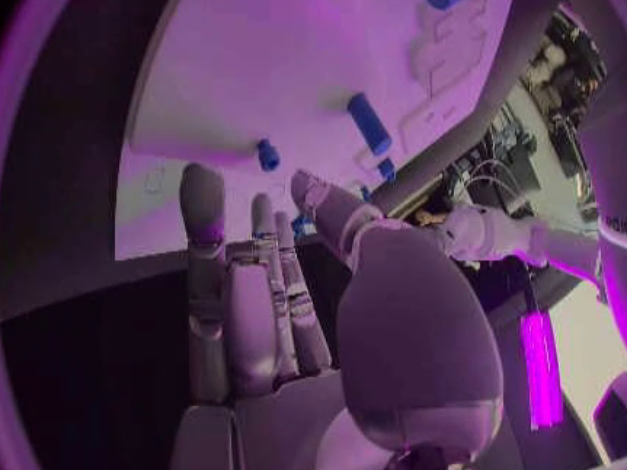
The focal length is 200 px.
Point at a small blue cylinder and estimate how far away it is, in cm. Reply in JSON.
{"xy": [362, 114], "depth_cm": 12.3}
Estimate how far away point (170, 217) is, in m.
0.127
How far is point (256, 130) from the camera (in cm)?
11.5
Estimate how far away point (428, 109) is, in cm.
19.7
